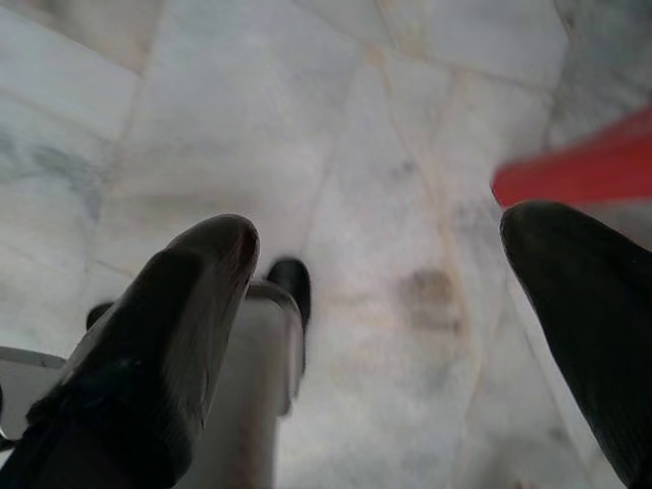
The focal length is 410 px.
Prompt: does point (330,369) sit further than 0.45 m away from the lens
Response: yes

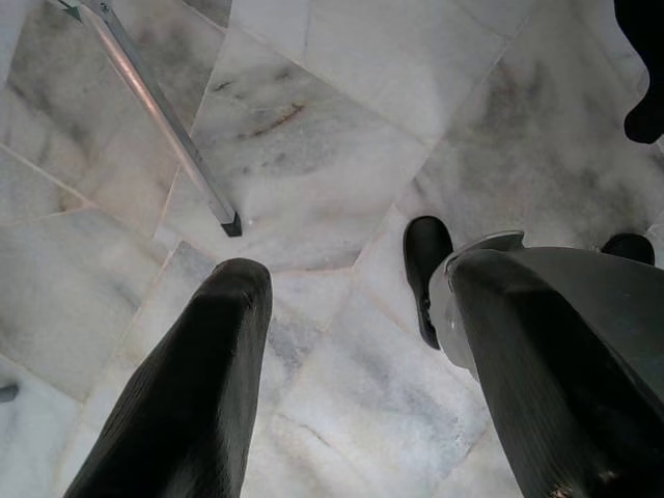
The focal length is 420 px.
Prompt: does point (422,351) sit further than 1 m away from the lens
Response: no

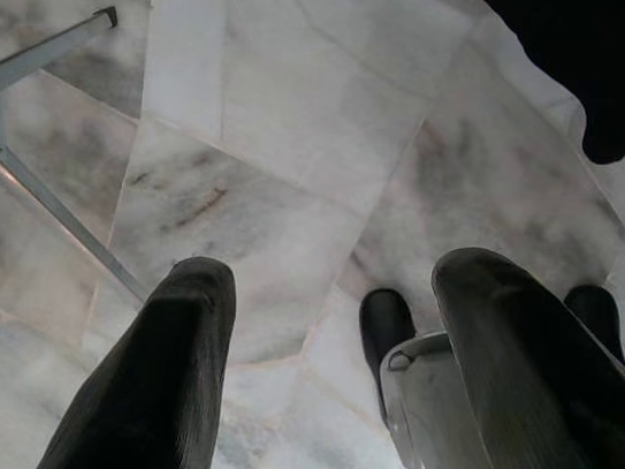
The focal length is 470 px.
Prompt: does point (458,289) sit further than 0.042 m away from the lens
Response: yes

